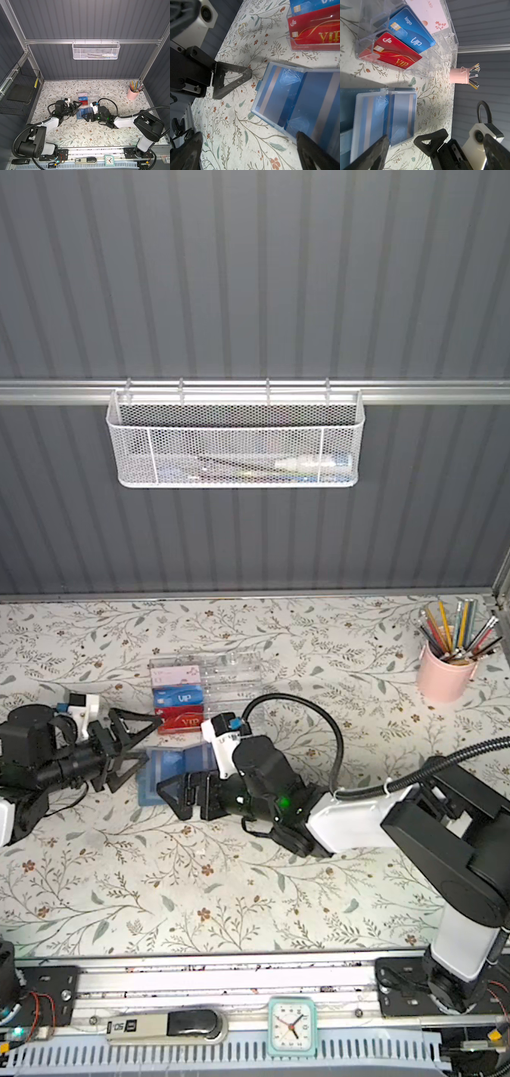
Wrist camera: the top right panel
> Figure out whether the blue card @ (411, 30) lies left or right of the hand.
Left for the blue card @ (411, 30).
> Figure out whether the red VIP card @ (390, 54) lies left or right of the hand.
Left for the red VIP card @ (390, 54).
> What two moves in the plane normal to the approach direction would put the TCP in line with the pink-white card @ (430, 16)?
You'd go 0.5 cm left and 11.0 cm up.
